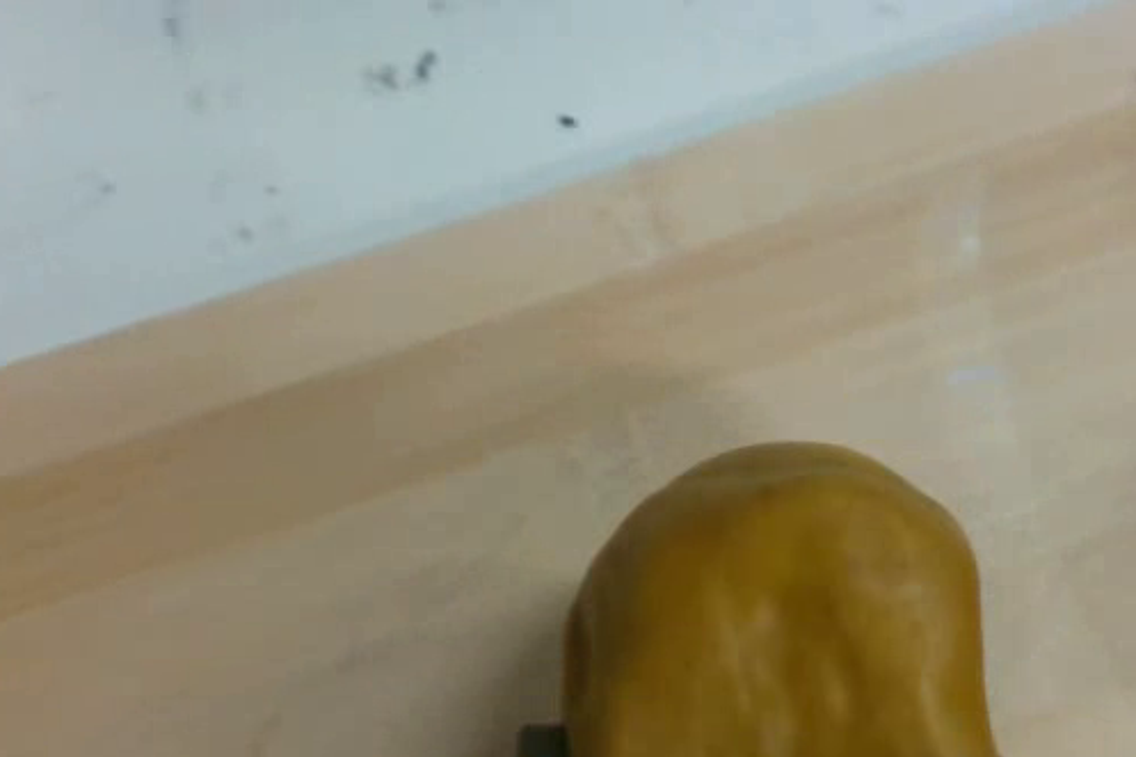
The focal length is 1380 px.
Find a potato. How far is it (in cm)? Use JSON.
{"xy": [780, 707], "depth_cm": 14.2}
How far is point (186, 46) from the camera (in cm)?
26.9
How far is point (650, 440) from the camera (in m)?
0.240
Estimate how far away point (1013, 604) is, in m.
0.236
